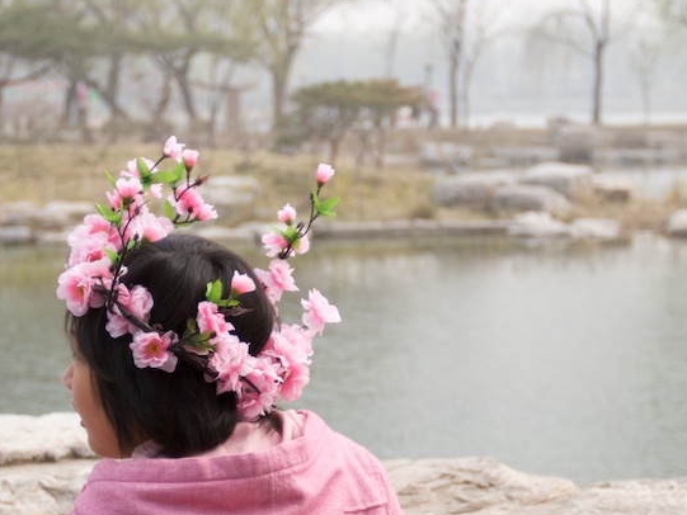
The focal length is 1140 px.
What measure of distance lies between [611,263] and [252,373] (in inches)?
391

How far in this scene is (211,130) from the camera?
18800 mm

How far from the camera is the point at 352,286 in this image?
948cm

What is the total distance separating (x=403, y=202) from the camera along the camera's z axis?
14601mm

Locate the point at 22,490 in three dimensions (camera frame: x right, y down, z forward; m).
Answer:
(-0.69, 0.50, 2.40)

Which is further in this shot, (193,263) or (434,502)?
(434,502)

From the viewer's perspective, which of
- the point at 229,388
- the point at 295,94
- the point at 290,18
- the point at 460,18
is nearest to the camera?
the point at 229,388

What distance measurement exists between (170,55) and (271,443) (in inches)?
714

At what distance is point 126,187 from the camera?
3.83ft

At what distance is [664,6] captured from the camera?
3052cm

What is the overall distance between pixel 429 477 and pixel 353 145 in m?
15.7

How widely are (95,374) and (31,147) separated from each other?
53.9 feet

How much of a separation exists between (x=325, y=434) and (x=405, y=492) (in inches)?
57.9

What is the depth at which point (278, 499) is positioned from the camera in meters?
1.07

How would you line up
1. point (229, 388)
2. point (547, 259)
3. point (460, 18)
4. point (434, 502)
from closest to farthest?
point (229, 388), point (434, 502), point (547, 259), point (460, 18)

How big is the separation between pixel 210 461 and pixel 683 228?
12129 millimetres

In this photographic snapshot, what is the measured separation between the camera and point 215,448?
111 cm

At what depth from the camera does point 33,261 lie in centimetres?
1076

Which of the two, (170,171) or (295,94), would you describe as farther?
(295,94)

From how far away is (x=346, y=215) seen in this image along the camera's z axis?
46.9 ft

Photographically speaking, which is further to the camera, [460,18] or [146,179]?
[460,18]

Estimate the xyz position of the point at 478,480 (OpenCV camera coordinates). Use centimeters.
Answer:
(32, 52, 267)

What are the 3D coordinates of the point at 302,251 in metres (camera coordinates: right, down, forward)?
(-0.05, -0.01, 1.31)
